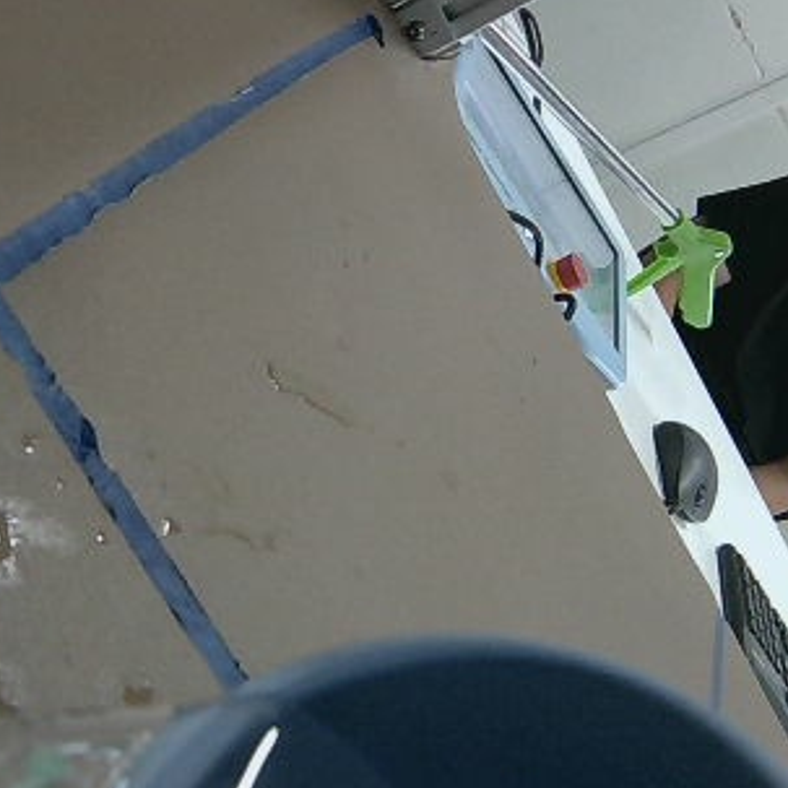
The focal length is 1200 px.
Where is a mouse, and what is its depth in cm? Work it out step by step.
Location: (687, 479)
Opposite edges: (681, 425), (693, 521)
Size in pixels = sqrt((693 - 681)^2 + (521 - 425)^2) = 97 px
Actual size: about 9.0 cm
Depth = focal length * actual size / size in pixels = 1200 * 9.0 / 97 = 111.3 cm
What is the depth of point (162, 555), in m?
0.30
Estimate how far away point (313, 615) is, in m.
0.35
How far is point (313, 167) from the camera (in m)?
0.47
